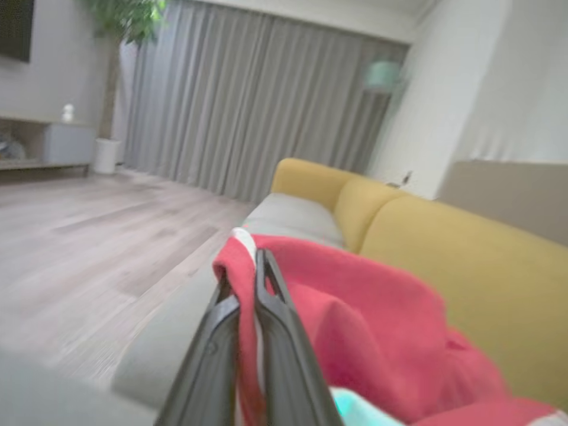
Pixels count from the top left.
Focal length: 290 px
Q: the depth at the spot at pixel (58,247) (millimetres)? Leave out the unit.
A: 1297
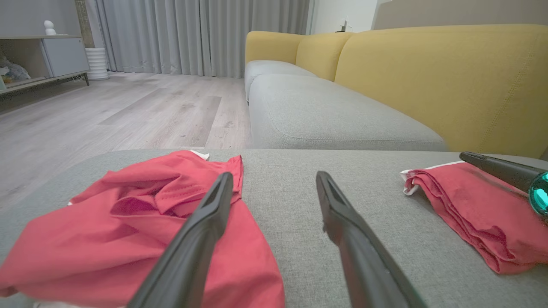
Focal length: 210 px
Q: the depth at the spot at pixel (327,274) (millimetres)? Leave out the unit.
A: 165
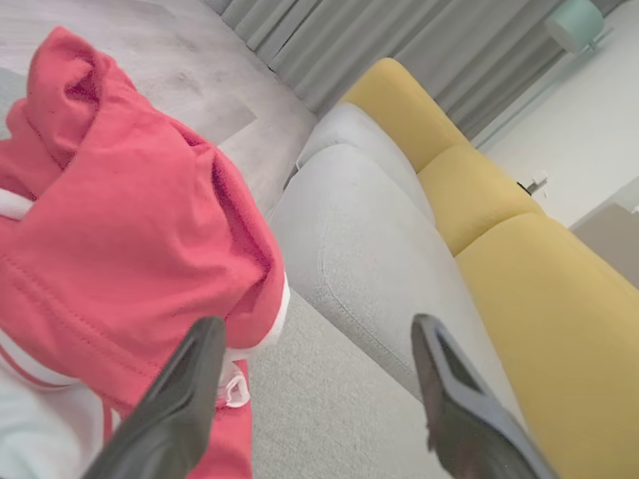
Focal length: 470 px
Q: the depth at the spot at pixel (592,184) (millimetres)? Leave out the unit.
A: 1973
